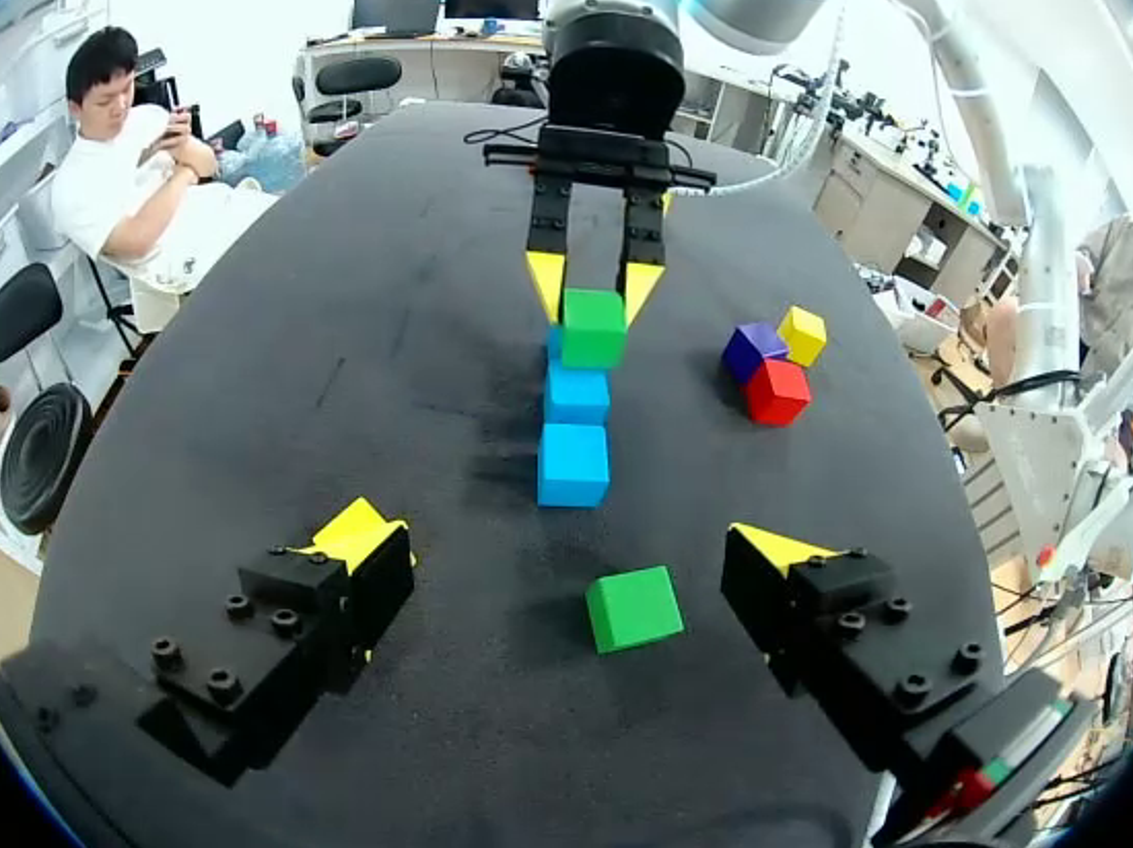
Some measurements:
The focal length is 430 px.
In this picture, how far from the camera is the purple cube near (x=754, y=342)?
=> It's about 268 millimeters away.
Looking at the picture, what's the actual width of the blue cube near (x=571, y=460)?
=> About 31 millimeters.
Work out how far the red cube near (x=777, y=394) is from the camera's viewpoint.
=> I'd say 241 millimeters.
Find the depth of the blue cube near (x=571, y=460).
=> Maybe 193 millimeters.
